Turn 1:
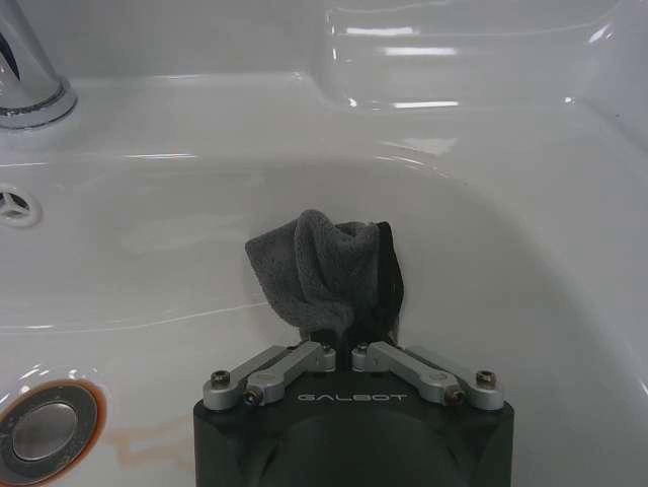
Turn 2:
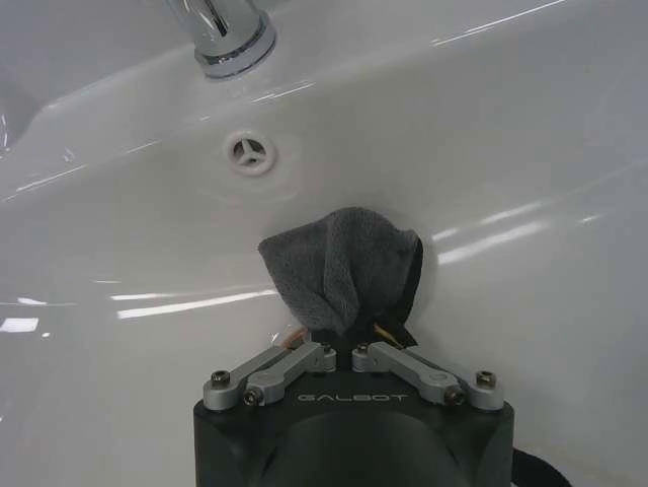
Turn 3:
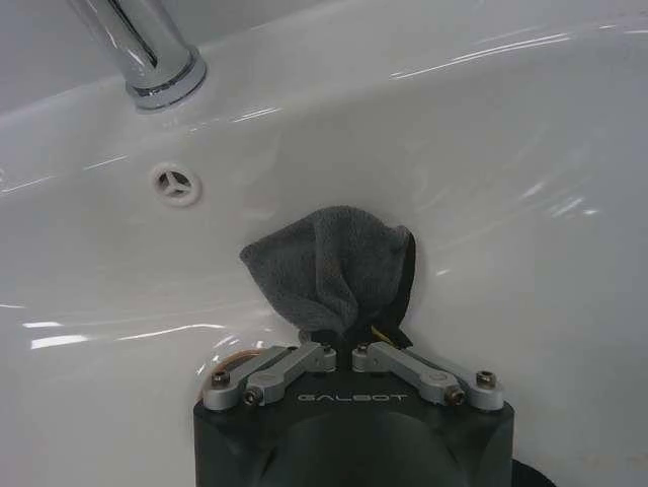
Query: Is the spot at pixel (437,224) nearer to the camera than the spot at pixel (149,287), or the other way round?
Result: spot at pixel (437,224)
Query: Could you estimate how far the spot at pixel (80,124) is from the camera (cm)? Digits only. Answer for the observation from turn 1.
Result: 22.7
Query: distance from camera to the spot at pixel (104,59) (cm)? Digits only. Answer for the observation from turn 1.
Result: 25.1
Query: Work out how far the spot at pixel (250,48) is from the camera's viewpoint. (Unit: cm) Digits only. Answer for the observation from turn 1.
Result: 25.5
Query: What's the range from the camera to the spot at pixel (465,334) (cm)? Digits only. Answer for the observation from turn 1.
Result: 17.7
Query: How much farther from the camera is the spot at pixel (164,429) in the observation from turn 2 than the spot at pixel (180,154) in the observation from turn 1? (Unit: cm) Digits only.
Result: 4.8
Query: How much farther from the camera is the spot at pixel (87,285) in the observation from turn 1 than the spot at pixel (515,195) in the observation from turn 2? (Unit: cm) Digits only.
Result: 3.5
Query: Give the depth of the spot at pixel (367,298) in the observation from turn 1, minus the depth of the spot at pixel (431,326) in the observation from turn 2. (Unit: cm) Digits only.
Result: -3.6
